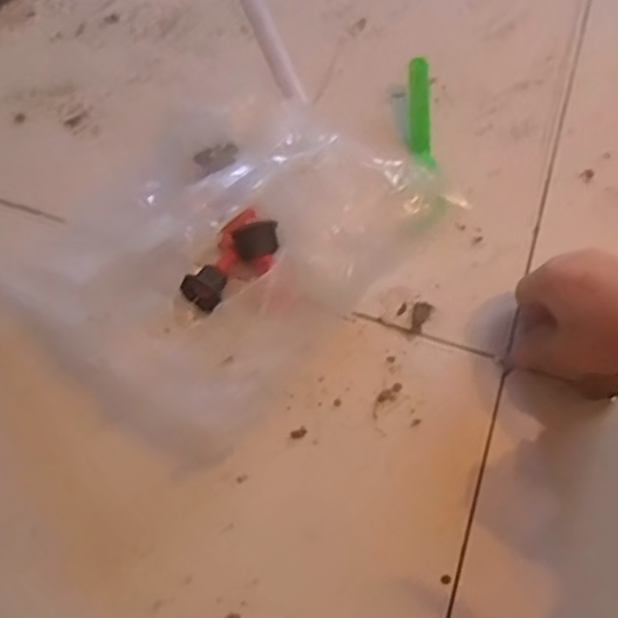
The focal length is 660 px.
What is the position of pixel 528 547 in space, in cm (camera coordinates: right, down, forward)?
(13.5, 14.7, 41.0)

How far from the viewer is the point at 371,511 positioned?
1.350 feet

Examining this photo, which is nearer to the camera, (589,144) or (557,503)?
(557,503)

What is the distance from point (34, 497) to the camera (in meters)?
0.41

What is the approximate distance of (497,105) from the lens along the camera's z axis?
511 millimetres

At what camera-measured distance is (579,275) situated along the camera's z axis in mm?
380

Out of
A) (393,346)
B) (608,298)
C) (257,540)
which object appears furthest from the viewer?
(393,346)

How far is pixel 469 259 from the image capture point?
0.47m

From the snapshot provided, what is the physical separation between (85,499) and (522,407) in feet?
0.94

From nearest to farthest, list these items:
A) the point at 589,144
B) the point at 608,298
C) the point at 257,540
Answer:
the point at 608,298 → the point at 257,540 → the point at 589,144

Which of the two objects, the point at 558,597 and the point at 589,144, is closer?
the point at 558,597

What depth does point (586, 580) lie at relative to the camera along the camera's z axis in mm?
406

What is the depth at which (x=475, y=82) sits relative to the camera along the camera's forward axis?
520mm

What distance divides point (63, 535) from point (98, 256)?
7.16 inches

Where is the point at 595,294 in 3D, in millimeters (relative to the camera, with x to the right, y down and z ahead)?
(160, -8, 369)

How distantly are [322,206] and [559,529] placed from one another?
0.26m

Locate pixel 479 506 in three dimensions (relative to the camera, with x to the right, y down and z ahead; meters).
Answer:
(0.107, 0.124, 0.417)

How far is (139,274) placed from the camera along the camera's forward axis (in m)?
0.45

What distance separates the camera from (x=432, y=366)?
444mm

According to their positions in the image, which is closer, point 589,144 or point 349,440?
point 349,440

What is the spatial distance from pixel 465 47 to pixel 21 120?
1.156 feet

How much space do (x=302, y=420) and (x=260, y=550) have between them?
8.2 centimetres

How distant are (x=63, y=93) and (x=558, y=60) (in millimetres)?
387
